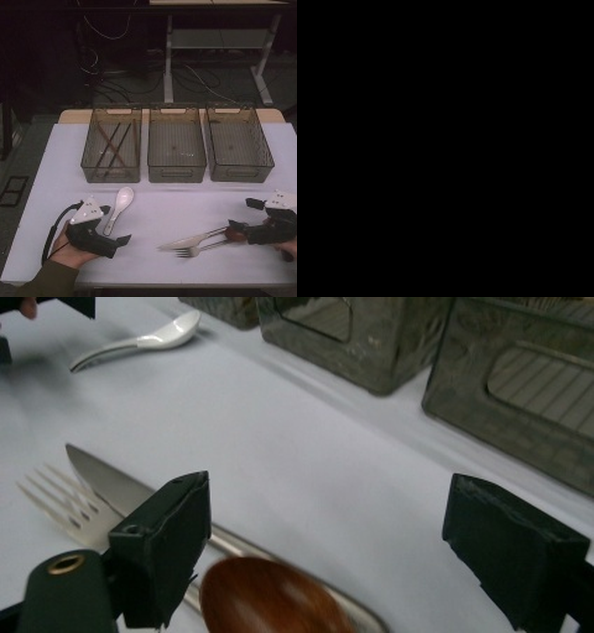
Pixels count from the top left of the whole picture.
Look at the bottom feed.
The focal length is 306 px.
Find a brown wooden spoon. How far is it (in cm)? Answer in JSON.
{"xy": [272, 596], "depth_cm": 11.9}
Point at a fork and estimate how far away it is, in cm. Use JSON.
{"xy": [60, 498], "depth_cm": 18.8}
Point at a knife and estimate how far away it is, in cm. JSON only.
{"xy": [106, 481], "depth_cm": 18.7}
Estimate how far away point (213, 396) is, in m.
0.246
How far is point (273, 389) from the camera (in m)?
0.243
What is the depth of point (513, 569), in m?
0.070
